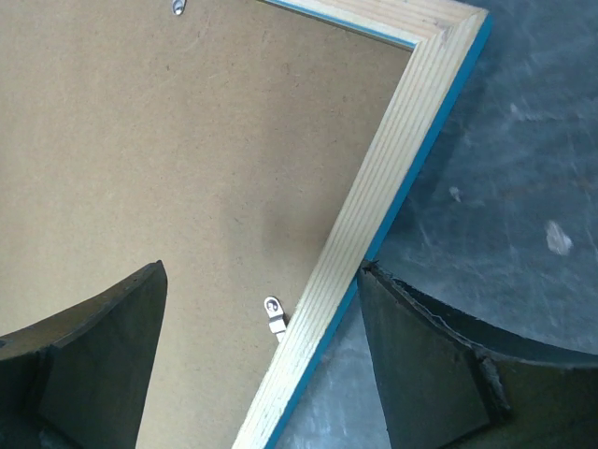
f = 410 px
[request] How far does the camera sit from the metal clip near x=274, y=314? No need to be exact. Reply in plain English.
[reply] The metal clip near x=274, y=314 lies at roughly 191 mm from the camera.
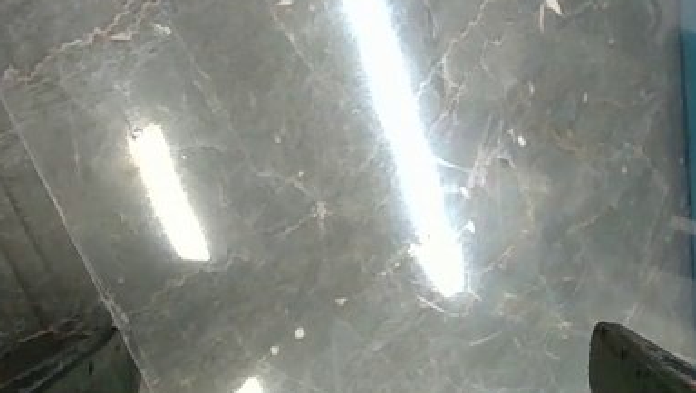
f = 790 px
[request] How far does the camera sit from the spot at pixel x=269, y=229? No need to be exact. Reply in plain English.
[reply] The spot at pixel x=269, y=229 lies at roughly 173 mm from the camera.
